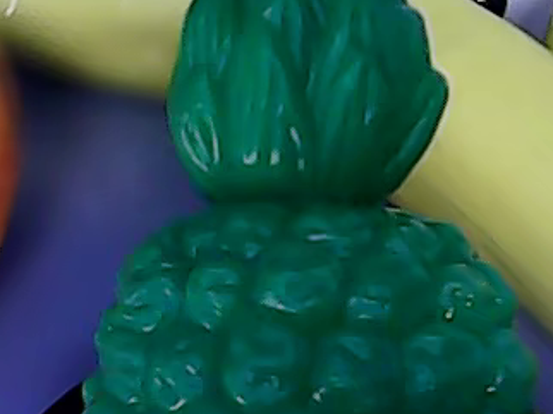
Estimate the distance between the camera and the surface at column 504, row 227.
Approximately 6.6 inches
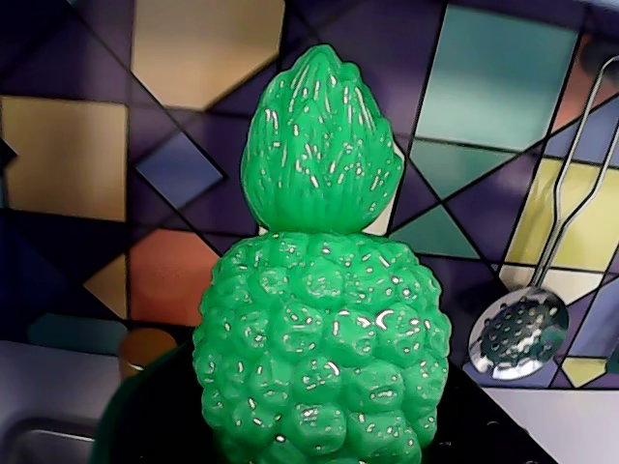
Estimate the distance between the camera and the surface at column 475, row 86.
Approximately 10.6 inches
